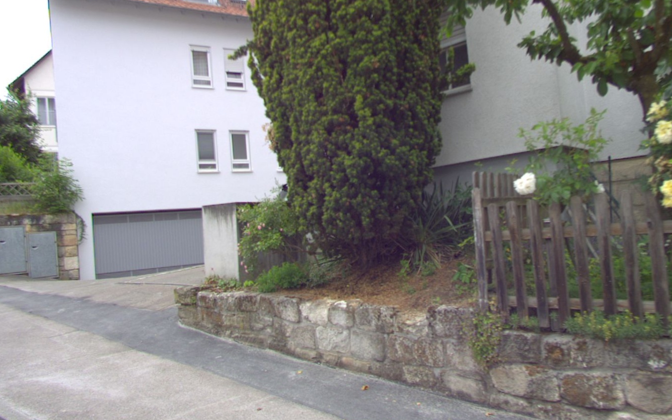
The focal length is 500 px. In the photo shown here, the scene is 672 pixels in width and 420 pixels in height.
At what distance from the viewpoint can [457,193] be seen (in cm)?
576

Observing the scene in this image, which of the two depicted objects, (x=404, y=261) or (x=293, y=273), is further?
(x=293, y=273)

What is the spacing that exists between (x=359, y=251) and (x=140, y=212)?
470 inches

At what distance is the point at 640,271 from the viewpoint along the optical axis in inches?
109

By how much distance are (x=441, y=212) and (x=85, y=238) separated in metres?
12.5

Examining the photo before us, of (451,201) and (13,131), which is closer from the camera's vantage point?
(451,201)

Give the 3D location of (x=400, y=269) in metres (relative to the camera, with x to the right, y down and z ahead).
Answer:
(0.66, 0.59, 5.04)

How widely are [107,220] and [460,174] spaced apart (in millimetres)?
12625

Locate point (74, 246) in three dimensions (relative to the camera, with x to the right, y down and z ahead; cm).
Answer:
(-733, 99, 1413)

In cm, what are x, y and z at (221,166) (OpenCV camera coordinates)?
(-377, -141, 1664)

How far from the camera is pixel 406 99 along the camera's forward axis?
4.65 meters

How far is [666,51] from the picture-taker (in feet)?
10.6

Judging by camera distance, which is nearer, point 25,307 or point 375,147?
point 375,147

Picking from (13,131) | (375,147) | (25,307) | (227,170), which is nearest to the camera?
(375,147)

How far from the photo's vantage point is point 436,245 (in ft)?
17.0

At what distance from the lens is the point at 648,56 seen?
10.9 feet

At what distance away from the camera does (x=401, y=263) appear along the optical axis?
5.19m

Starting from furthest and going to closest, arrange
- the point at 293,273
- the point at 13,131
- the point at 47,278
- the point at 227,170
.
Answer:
the point at 13,131
the point at 227,170
the point at 47,278
the point at 293,273

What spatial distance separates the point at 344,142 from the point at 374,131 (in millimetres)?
558

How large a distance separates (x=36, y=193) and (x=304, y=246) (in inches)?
462

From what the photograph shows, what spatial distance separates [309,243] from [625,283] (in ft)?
9.59

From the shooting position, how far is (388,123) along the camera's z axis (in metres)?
4.35

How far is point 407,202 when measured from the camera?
458 centimetres
